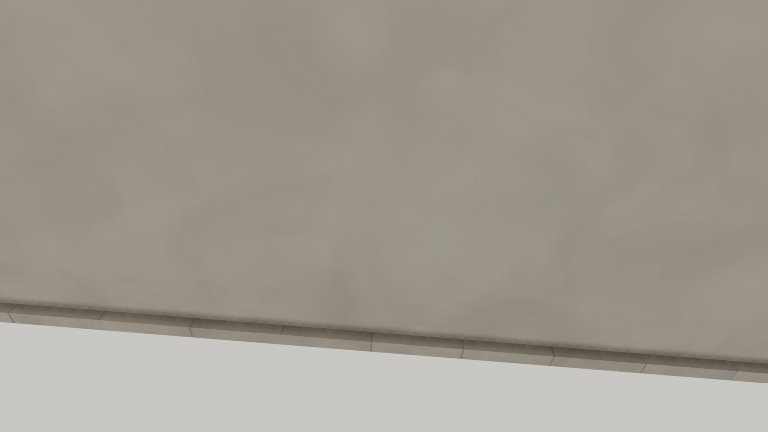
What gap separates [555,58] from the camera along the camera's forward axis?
831 millimetres

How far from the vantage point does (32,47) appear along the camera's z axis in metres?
0.868

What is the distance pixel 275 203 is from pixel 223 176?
14.7cm

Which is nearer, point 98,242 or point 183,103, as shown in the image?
point 183,103

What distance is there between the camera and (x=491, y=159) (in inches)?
37.98

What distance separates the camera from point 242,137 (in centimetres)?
96.3

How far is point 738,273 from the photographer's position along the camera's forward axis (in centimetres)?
112.3

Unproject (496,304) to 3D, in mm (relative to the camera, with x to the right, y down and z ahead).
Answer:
(350, 275, 1236)

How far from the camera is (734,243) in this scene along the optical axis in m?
1.068

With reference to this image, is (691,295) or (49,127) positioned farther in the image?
(691,295)

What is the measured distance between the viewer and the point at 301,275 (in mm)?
1206

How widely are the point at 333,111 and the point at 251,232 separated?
43.9 cm

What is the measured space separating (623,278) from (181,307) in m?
1.378

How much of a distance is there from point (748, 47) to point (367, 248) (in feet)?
3.134

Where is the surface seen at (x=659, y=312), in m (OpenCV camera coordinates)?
(0.848, 0.297, 1.222)

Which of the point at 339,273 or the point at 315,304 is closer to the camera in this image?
the point at 339,273

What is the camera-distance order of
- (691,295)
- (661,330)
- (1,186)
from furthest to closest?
(661,330) > (691,295) > (1,186)

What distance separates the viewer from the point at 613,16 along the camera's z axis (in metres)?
0.783

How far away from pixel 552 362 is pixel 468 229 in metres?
0.603

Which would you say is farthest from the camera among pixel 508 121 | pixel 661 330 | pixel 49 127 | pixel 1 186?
pixel 661 330

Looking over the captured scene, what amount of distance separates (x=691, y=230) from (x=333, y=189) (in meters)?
0.951

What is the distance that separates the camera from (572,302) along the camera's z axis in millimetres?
1216

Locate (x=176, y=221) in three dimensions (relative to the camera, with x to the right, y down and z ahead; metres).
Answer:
(-0.582, 0.015, 1.114)
